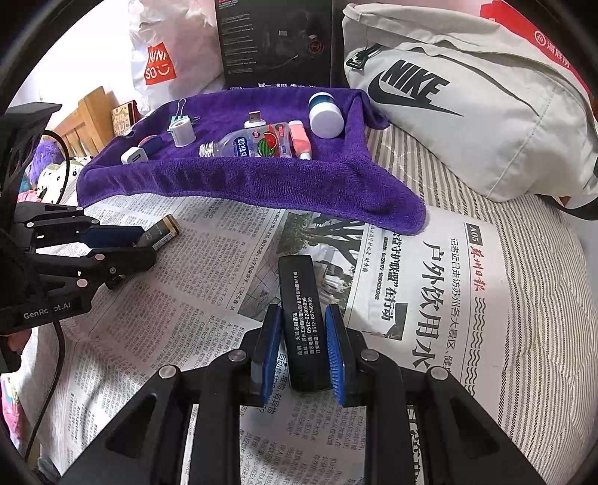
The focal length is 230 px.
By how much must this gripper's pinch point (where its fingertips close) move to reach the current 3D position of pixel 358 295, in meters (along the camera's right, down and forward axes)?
(0.031, -0.011, 0.003)

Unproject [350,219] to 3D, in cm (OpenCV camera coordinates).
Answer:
(3.4, -2.5, 16.4)

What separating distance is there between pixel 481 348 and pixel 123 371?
225 mm

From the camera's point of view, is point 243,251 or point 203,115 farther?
point 203,115

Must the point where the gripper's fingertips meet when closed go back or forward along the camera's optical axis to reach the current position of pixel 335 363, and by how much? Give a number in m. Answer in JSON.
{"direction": "back", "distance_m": 0.049}

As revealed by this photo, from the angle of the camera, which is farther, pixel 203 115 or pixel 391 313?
pixel 203 115

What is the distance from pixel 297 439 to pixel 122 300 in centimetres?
14.9

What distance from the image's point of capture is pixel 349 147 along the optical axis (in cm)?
16.5

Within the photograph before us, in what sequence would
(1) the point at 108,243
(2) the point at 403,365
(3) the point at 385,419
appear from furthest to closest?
(1) the point at 108,243
(2) the point at 403,365
(3) the point at 385,419

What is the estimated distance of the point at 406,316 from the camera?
12.1 cm

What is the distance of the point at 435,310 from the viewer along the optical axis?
0.120 meters

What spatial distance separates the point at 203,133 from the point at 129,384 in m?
0.295

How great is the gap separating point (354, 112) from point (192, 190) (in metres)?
0.183

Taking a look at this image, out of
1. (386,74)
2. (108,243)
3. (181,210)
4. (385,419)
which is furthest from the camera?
(386,74)

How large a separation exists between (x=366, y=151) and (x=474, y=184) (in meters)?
0.137

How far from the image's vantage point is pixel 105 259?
0.109 metres

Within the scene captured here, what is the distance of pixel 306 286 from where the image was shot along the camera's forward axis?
0.412 feet

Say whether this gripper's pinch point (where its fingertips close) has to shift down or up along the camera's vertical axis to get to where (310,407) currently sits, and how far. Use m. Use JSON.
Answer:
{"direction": "down", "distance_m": 0.040}

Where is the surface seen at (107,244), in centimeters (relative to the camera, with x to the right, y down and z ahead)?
(-15.3, -0.7, 13.1)

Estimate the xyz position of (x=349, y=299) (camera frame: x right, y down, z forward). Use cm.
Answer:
(2.7, 2.7, 13.1)

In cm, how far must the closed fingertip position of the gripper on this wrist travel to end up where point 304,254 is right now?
3.7

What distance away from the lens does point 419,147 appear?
23.4cm

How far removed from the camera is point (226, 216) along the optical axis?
0.560 feet

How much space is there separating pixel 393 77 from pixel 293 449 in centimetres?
35.3

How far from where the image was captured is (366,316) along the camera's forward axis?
12.4cm

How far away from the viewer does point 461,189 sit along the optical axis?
0.193m

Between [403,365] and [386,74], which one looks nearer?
[403,365]
